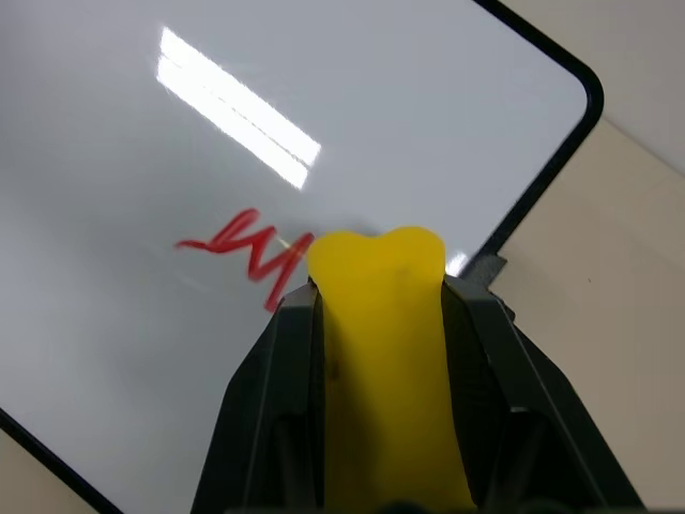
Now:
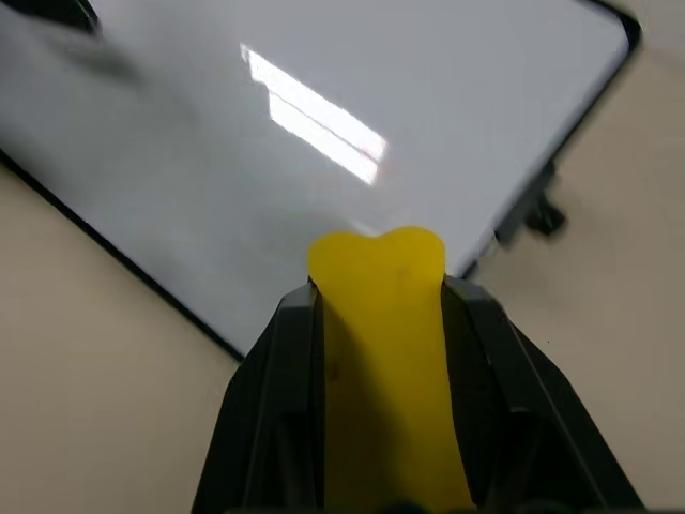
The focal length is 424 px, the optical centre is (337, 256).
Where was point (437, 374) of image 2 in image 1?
moved
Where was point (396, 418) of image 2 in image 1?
moved
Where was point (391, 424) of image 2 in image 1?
moved
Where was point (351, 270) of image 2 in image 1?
moved
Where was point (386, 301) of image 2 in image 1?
moved
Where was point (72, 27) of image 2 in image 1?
out of view
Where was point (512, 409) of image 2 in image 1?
on the gripper
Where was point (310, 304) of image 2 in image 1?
on the gripper
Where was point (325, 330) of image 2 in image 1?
on the gripper
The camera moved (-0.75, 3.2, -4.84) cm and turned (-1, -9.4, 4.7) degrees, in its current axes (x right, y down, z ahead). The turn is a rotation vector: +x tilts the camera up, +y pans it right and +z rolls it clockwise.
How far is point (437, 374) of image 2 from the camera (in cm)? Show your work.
In image 1: it moved, so can't triangulate
Depth ≈ 8.8 cm
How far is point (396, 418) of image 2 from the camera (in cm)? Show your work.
In image 1: it moved, so can't triangulate
Depth ≈ 8.5 cm
